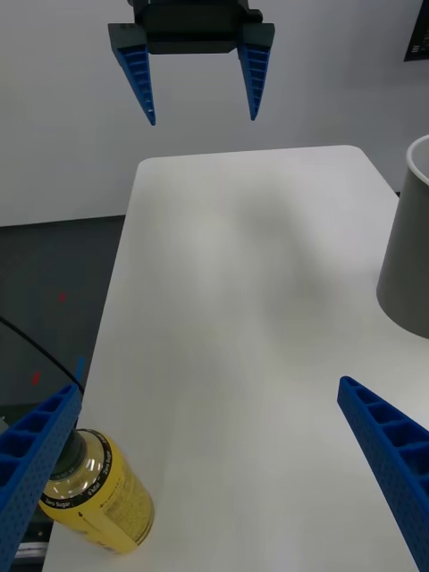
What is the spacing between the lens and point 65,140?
5.449ft

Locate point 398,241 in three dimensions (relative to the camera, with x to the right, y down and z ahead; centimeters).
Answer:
(25.0, -6.3, 46.6)

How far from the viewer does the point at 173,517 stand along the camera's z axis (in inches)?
14.28

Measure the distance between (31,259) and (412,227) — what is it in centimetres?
182.2

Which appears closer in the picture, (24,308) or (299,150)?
(299,150)

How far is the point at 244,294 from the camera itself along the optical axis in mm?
587

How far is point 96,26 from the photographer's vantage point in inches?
53.81

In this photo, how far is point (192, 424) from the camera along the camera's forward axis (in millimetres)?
434

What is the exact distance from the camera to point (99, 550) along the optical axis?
344 millimetres

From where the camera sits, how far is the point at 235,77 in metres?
1.537

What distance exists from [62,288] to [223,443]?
1.448 meters

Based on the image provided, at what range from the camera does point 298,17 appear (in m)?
1.405

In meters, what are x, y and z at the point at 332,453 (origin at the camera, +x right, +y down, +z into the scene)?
(0.141, 0.191, 0.403)

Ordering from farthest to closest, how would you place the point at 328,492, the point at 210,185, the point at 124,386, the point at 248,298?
the point at 210,185 > the point at 248,298 > the point at 124,386 > the point at 328,492

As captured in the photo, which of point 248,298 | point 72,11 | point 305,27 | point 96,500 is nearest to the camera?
point 96,500

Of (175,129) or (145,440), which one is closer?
(145,440)

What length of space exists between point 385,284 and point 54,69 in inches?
62.84

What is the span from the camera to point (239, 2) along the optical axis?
347 millimetres

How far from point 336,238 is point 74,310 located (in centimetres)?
124.0

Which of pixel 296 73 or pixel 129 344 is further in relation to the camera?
pixel 296 73

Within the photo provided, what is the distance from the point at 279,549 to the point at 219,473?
92 mm

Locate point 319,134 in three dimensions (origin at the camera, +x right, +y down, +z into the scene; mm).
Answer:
(545, -775, 1749)

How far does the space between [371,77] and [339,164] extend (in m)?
1.042
